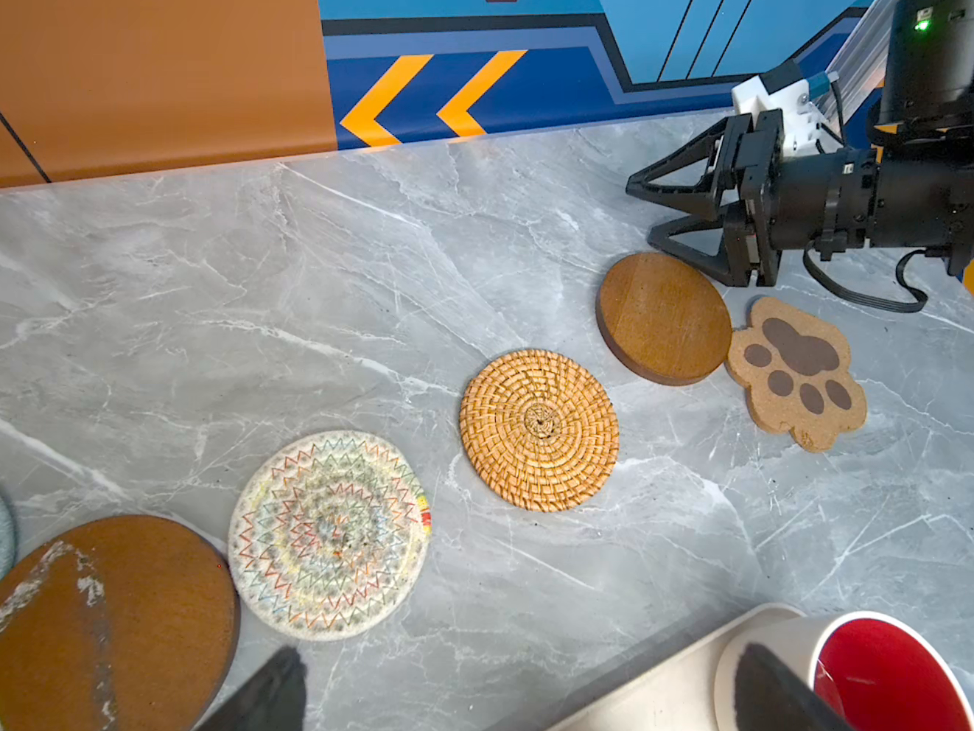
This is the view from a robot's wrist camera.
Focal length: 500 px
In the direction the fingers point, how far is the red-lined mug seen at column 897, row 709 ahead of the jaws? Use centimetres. 8.9 centimetres in the pointing direction.
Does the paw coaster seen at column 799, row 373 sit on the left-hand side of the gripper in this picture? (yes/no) no
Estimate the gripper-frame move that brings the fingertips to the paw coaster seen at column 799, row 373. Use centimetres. Using the gripper's own axes, the move from the fingertips to the paw coaster seen at column 799, row 373 is 22.2 centimetres to the right, 7.5 centimetres down and 29.3 centimetres forward.
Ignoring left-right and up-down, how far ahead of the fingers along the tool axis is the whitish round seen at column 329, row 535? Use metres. 0.150 metres more.
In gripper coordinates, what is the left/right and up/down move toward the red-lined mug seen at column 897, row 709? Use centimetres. To line the gripper up with the red-lined mug seen at column 897, row 709 in its own frame, it should move 18.5 centimetres to the right and 15.1 centimetres down.
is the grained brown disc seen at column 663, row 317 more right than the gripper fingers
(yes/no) yes
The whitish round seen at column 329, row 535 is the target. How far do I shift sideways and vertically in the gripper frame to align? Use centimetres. The alignment correction needed for the whitish round seen at column 329, row 535 in gripper coordinates is 10.3 centimetres to the left and 10.0 centimetres down.
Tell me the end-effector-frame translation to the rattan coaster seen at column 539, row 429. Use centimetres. In gripper coordinates, the offset from the fingertips to the rattan coaster seen at column 539, row 429 is 1.4 centimetres to the right, 7.9 centimetres down and 22.0 centimetres forward.
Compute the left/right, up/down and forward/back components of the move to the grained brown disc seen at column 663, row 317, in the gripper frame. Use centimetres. Shift 11.1 centimetres to the right, 3.5 centimetres down and 30.0 centimetres forward.
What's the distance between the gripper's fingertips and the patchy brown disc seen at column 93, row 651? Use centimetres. Close to 24.3 centimetres.
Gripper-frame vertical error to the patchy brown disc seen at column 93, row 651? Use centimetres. The up/down move of the end effector in its own frame that lines it up with the patchy brown disc seen at column 93, row 651 is 11.3 centimetres down.
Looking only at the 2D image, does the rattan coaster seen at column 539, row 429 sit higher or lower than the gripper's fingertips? The rattan coaster seen at column 539, row 429 is higher in the 2D image.
